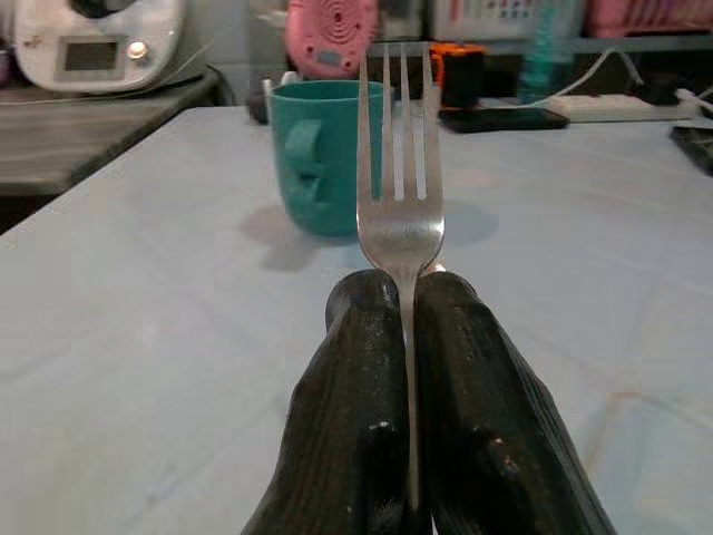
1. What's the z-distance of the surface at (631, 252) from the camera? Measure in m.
It's roughly 0.285m from the lens.
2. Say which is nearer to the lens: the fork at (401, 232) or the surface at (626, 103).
The fork at (401, 232), by the look of it.
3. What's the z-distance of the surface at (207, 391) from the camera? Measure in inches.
7.5in, roughly.
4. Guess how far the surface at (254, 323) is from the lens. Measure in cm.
Depth: 23.0cm.
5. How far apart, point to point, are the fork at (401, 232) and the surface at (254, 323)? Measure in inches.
About 5.4in apart.
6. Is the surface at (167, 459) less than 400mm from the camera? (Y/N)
Y
